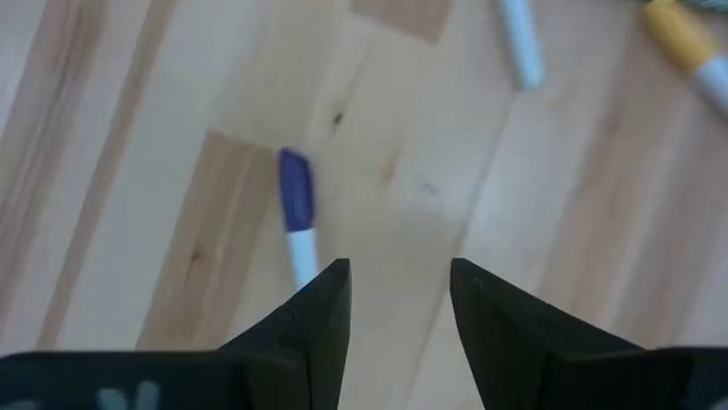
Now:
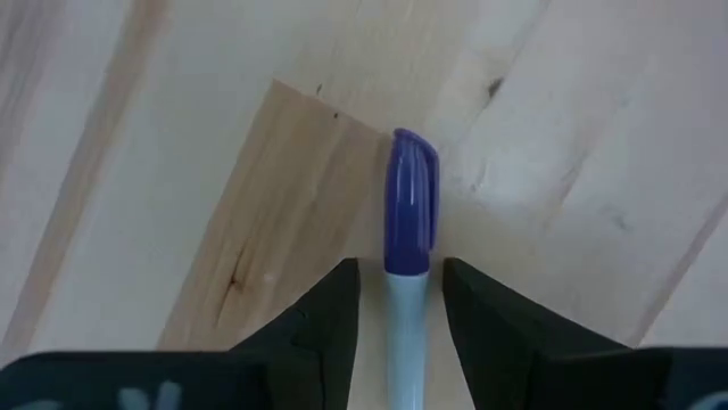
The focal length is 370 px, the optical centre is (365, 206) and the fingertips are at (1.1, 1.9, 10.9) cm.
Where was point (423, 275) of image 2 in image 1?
[308, 231]
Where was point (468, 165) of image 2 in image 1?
[329, 170]
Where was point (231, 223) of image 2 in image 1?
[191, 221]
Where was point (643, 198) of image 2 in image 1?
[436, 173]
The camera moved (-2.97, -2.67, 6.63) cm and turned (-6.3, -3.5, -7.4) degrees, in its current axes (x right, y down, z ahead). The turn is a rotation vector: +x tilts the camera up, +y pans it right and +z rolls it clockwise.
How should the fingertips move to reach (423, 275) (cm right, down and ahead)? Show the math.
In image 1: (308, 231)
Lens distortion: small
Without the rotation = (308, 231) rotated by (6.3, 3.5, 7.4) degrees = (331, 184)
Parallax in x = 331 - 423 = -92 px
Pixels from centre = 331 - 365 = -34 px
Depth = (focal length * move right - pixels from centre * move ahead) / parallax = (370 * (-2.97) - (-34) * 6.63) / (-92) = (-1098.9 - (-225.42)) / (-92) = -873.48 / (-92) = 9.5 cm
Right of the camera = (x - centre x) * depth / focal length = (423 - 365) * 9.5 / 370 = 1.5 cm
Down from the camera = (y - centre y) * depth / focal length = (275 - 206) * 9.5 / 370 = 1.8 cm
Offset = (right, down, depth) - fingertips = (1.5, 1.8, 9.5) - (1.1, 1.9, 10.9) = (0.4, -0.1, -1.4) cm
Between the fingers? yes
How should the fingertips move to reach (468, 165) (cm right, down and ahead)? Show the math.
In image 1: (329, 170)
Lens distortion: small
Without the rotation = (329, 170) rotated by (6.3, 3.5, 7.4) degrees = (359, 126)
Parallax in x = 359 - 468 = -109 px
Pixels from centre = 359 - 365 = -6 px
Depth = (focal length * move right - pixels from centre * move ahead) / parallax = (370 * (-2.97) - (-6) * 6.63) / (-109) = (-1098.9 - (-39.78)) / (-109) = -1059.12 / (-109) = 9.7 cm
Right of the camera = (x - centre x) * depth / focal length = (468 - 365) * 9.7 / 370 = 2.7 cm
Down from the camera = (y - centre y) * depth / focal length = (165 - 206) * 9.7 / 370 = -1.1 cm
Offset = (right, down, depth) - fingertips = (2.7, -1.1, 9.7) - (1.1, 1.9, 10.9) = (1.6, -3.0, -1.2) cm
Between the fingers? no
